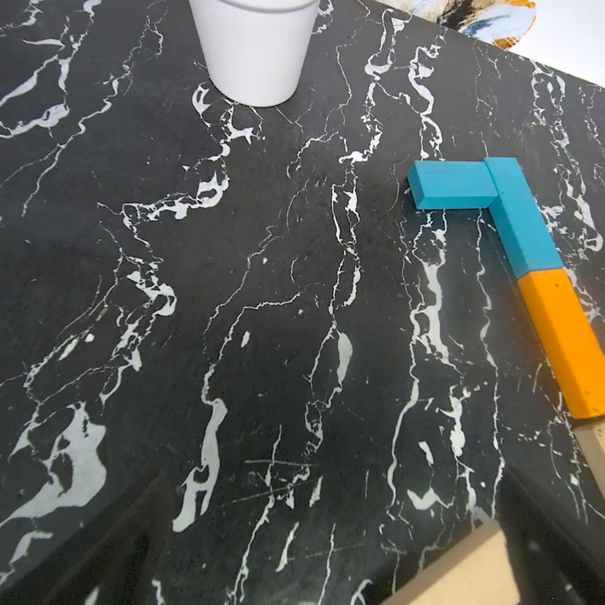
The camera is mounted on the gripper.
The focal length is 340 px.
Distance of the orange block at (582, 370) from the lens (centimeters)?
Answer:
The orange block at (582, 370) sits about 19.8 centimeters away.
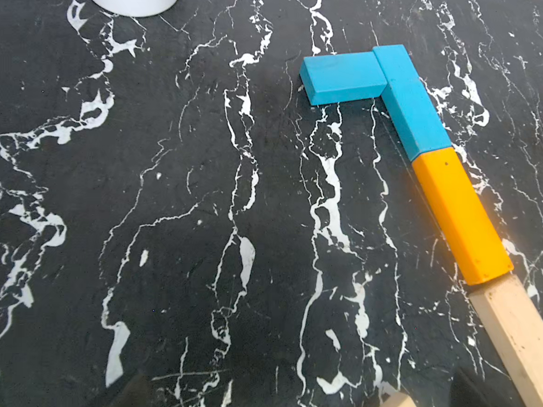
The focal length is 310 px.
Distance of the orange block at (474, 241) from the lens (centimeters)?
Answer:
The orange block at (474, 241) sits about 19.6 centimeters away.
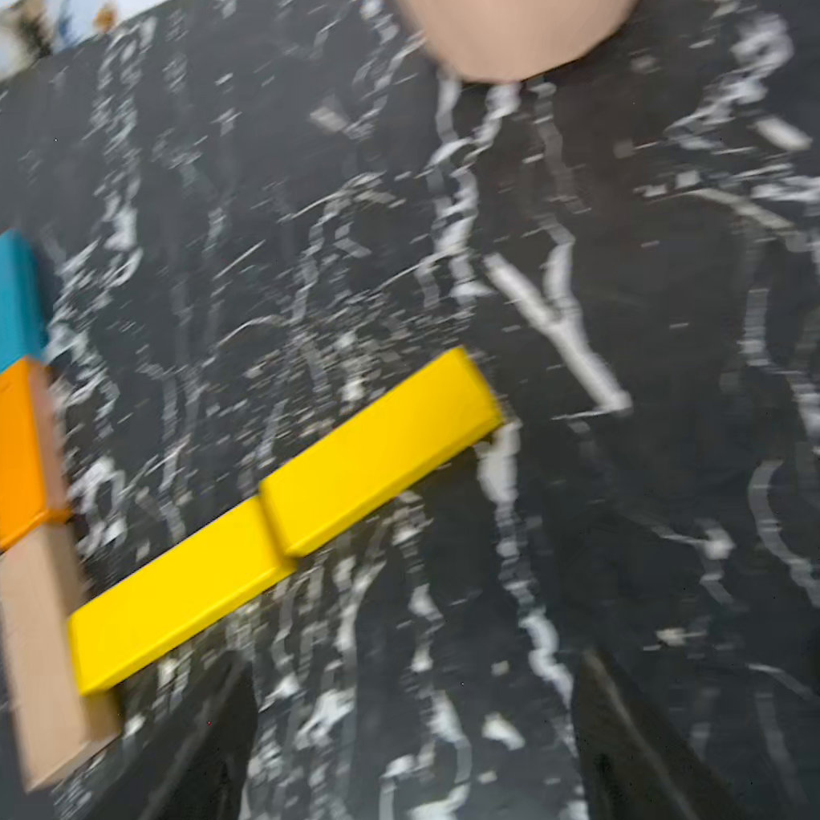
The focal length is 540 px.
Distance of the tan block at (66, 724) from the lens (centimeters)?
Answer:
The tan block at (66, 724) sits about 20.2 centimeters away.
